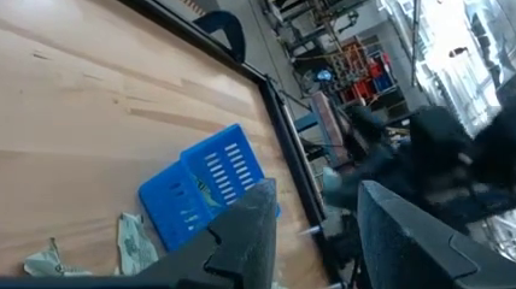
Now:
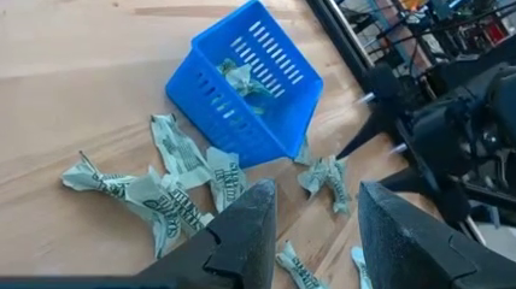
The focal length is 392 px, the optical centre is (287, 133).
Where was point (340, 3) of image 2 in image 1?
[299, 132]
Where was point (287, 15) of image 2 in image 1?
[256, 138]
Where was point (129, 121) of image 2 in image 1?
[99, 214]
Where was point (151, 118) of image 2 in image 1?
[120, 215]
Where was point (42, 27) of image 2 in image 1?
[50, 110]
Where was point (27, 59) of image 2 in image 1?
[28, 137]
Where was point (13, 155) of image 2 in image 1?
out of view
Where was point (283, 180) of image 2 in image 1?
out of view
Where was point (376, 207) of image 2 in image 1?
on the gripper
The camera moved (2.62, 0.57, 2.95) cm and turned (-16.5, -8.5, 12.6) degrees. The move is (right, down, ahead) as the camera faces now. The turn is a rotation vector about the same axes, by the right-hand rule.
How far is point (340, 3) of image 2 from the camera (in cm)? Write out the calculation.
Same point in image 1: (299, 132)
Lens distortion: small
Without the rotation = (299, 132) rotated by (16.5, 8.5, -12.6) degrees = (346, 6)
Disparity in x = 346 - 340 = 6 px, too small to triangulate
Depth: about 169.3 cm
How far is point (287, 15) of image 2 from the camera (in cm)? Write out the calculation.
Same point in image 1: (256, 138)
Lens distortion: small
Without the rotation = (256, 138) rotated by (16.5, 8.5, -12.6) degrees = (303, 24)
Disparity in x = 303 - 287 = 16 px
Pixels from centre = 303 - 287 = 16 px
Depth = (focal length * move right - pixels from centre * move ahead) / disparity = (392 * 2.62 - 16 * 2.95) / 16 = (1027.04 - 47.2) / 16 = 979.84 / 16 = 61.2 cm
